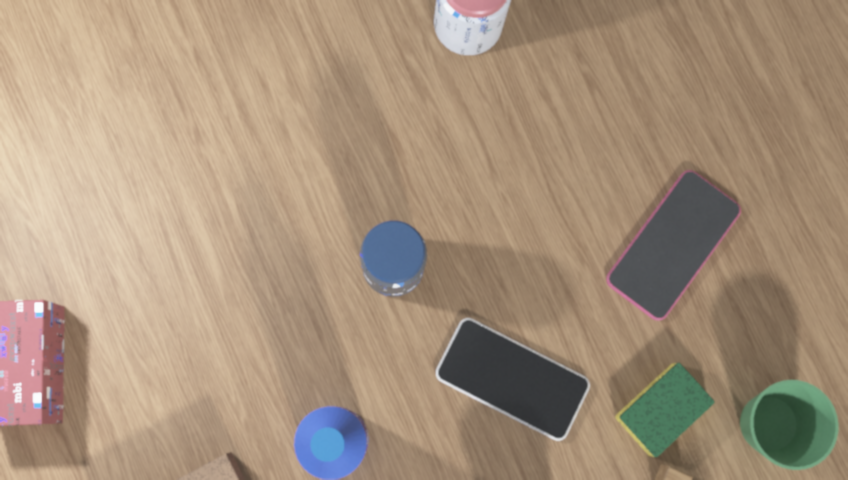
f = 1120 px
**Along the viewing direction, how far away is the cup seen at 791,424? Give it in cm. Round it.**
Estimated at 118cm.

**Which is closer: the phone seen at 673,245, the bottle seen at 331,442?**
Pretty sure it's the bottle.

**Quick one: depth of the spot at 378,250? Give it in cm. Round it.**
107cm, roughly.

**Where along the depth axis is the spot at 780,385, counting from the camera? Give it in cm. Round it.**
Somewhere near 112cm.

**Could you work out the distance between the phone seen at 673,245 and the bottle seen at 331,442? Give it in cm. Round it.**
Just about 44cm.

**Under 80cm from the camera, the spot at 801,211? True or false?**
False.

